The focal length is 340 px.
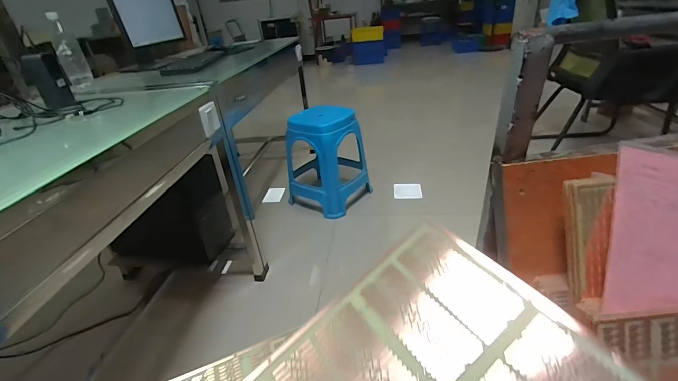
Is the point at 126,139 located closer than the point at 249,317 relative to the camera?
Yes

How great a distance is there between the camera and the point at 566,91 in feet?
6.138

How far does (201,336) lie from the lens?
3.665 ft

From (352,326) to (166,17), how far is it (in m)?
1.662

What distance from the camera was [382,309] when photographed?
12.02 inches

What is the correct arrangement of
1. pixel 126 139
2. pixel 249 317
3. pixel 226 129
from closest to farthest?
pixel 126 139 < pixel 226 129 < pixel 249 317

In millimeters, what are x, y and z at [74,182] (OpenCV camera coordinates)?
(-490, -14, 625)

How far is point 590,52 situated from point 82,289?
2498mm

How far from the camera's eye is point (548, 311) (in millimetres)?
263

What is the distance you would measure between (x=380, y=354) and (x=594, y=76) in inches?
80.45

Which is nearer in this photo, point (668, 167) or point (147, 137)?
point (668, 167)

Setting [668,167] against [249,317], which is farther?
[249,317]

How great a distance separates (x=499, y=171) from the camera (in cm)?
56.8

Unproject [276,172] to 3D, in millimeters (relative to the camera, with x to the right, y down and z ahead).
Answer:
(-452, -132, 2439)

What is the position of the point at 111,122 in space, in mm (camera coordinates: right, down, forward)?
(-853, -255, 1264)

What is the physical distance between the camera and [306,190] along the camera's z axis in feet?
5.528

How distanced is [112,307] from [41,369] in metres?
0.284

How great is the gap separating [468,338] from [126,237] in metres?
1.407

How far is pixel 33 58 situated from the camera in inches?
34.74

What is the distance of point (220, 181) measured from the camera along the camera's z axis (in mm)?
1272

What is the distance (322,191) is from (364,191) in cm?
33.5

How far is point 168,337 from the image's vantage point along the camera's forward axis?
1.082 metres

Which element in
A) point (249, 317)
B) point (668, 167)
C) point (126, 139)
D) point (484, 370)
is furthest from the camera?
point (249, 317)
